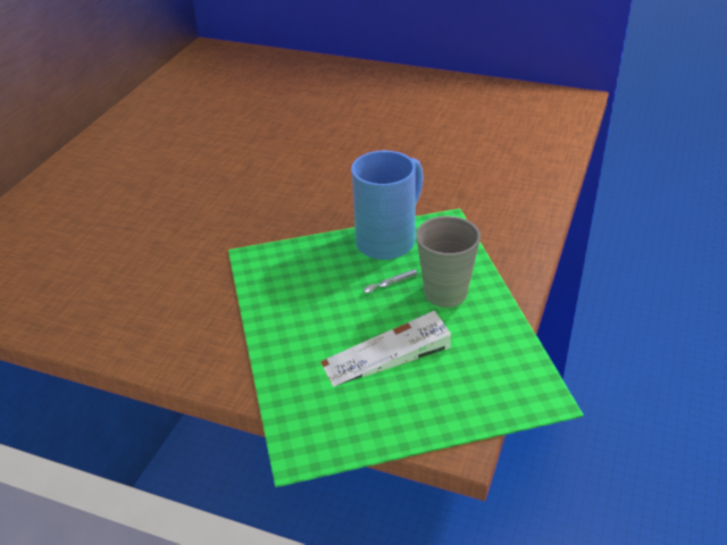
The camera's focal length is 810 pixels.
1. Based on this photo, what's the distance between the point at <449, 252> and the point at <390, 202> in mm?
92
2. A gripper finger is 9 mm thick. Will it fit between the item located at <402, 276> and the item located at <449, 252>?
Yep.
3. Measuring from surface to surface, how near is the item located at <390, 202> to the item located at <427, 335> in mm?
129
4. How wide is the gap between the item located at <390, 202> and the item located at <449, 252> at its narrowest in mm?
52
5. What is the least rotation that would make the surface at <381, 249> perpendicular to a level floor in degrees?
0
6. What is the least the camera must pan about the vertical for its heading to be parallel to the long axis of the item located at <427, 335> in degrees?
69
